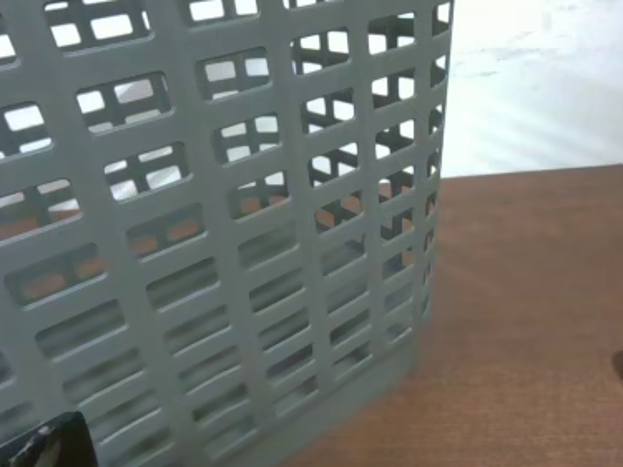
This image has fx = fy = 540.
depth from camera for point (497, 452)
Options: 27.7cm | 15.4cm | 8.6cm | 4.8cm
27.7cm
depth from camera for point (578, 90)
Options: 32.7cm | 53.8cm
53.8cm
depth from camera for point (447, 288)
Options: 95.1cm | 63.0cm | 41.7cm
41.7cm
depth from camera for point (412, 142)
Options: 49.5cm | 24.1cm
24.1cm
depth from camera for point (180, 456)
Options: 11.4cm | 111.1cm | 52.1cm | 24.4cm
24.4cm
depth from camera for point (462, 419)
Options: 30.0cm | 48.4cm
30.0cm
